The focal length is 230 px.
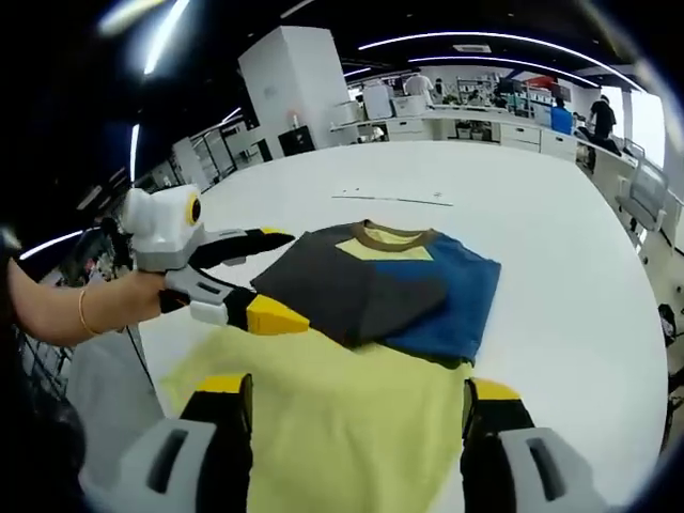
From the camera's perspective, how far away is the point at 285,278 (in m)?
0.332

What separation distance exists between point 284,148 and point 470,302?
2.885m

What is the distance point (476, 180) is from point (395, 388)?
0.504m

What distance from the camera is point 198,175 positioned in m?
4.657

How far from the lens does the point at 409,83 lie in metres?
3.043

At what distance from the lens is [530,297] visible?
0.684ft

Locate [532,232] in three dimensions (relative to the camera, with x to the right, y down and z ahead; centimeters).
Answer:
(29.8, -6.9, 28.5)

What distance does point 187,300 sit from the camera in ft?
0.441

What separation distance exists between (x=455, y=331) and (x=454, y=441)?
109 mm

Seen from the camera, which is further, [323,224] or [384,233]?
[323,224]

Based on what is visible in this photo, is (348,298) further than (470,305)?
Yes

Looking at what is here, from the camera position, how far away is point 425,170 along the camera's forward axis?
1.822 ft

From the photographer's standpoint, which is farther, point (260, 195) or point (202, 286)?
point (260, 195)

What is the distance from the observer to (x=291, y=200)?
23.92 inches

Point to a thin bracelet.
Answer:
(80, 311)

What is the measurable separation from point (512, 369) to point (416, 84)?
4723mm

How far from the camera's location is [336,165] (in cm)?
79.3

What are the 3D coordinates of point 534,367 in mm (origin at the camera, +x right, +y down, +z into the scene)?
(176, 91, 153)
